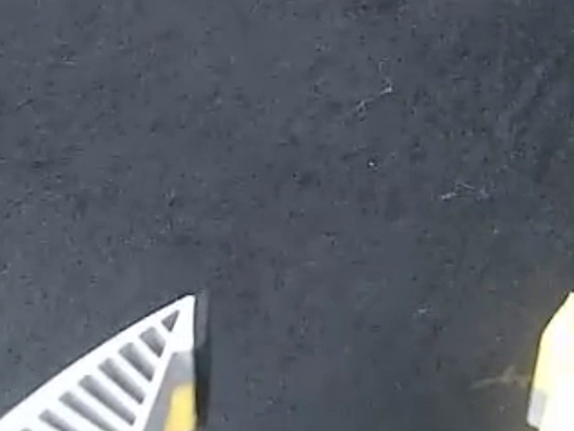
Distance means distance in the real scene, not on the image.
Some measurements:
Operator: What's the straight distance from the spot at (258, 20) over to the spot at (276, 401)?
Robot: 10.9 centimetres
Operator: The spot at (258, 20) is how far from the camera?
Robot: 24.1 centimetres
Operator: From where this photo was taken, how far away is the spot at (276, 401)?
Robot: 22.2 centimetres
Operator: Find the distance between the spot at (326, 11) and the camera.
Robot: 24.3 centimetres
Operator: does the spot at (165, 323) exceed 22 centimetres in distance from the camera
Write 1 for yes and 0 for no.
Robot: 0
Operator: How far from the camera would you say the spot at (312, 76) is?
Robot: 23.9 centimetres
Operator: From the spot at (165, 323), how far is the spot at (91, 339)?
Robot: 10.9 centimetres
Operator: Estimate depth: the spot at (91, 339).
Robot: 22.0 centimetres
